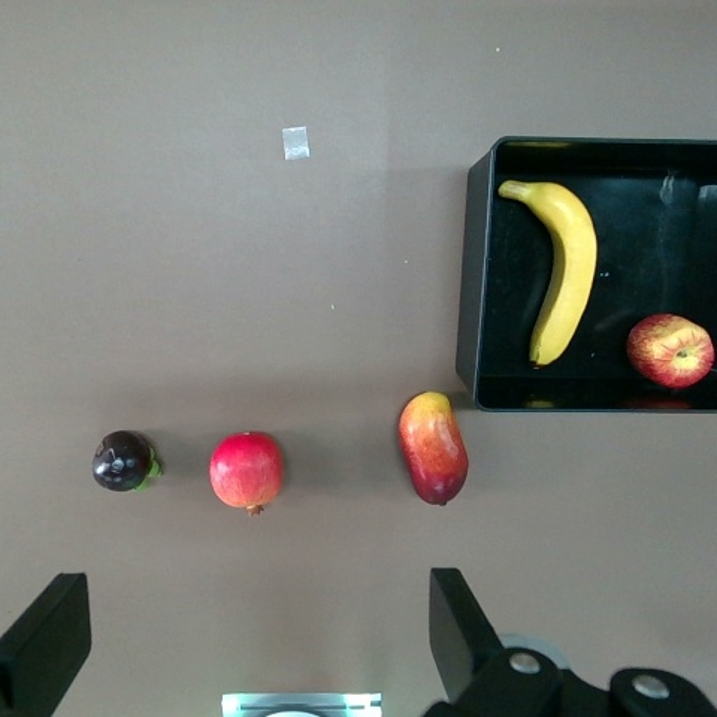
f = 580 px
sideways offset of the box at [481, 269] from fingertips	Right: 7 inches
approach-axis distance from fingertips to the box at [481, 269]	15 inches
